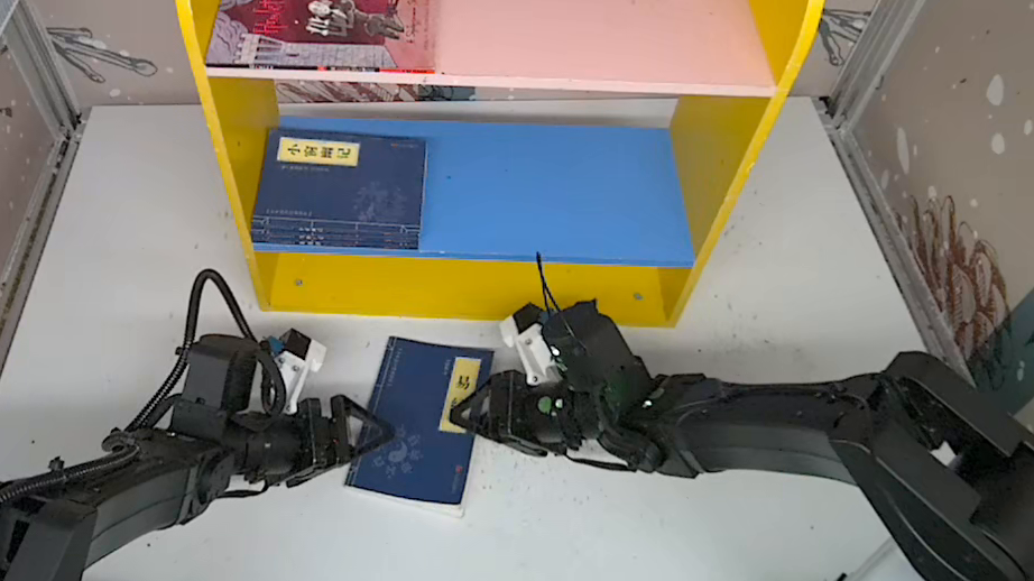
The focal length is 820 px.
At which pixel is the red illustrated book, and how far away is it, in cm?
(274, 14), 73.3 cm
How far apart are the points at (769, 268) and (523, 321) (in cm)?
39.8
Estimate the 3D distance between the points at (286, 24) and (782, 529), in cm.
71.1
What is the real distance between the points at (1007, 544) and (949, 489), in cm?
3.7
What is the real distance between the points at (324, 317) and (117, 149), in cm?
45.5
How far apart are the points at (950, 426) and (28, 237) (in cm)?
108.9
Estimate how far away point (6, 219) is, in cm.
115.5
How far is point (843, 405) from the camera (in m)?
0.521
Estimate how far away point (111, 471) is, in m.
0.576
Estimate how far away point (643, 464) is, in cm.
68.0
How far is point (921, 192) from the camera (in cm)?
108.2
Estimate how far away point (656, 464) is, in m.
0.676
